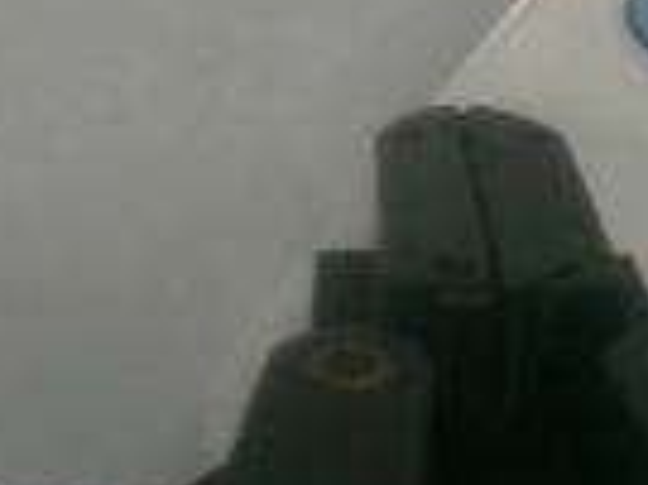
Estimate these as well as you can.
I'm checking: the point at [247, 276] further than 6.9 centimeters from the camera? Yep.
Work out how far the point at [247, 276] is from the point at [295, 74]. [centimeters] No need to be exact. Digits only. 3
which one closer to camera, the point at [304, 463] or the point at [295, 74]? point at [304, 463]
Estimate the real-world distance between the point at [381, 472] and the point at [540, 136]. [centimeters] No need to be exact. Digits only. 6
